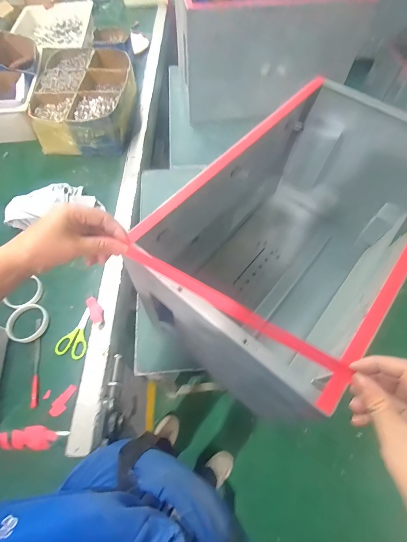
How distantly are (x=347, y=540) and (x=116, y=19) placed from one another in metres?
2.51

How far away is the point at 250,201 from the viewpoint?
68.0 centimetres

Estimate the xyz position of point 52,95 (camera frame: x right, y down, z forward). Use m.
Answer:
(-0.474, -0.551, 0.854)

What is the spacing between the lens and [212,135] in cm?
93.4

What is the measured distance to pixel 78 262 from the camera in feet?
2.21

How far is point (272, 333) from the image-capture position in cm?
61.4

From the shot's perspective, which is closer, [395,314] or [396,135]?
[396,135]

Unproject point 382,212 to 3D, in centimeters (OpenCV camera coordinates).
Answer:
(41.7, -13.6, 63.5)

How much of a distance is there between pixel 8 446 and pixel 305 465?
1.07 meters

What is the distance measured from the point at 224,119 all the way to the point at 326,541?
152.1cm

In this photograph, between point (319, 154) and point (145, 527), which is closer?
point (145, 527)

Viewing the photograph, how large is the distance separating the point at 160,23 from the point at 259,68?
0.82 meters

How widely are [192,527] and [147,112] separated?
1.12 meters

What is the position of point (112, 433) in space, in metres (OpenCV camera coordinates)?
(-0.174, 0.312, 0.522)

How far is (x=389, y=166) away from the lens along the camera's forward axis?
58.2cm

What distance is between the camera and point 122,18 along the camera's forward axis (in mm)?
1383

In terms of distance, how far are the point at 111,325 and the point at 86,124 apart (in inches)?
23.13

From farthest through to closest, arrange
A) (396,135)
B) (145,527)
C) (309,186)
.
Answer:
(309,186)
(396,135)
(145,527)

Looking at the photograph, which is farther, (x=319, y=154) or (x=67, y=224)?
(x=319, y=154)

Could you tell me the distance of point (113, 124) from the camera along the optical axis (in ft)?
2.66

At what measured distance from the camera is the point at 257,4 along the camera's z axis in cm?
72.2

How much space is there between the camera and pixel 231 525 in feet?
1.30

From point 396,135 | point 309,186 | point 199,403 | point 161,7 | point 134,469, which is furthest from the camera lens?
point 161,7
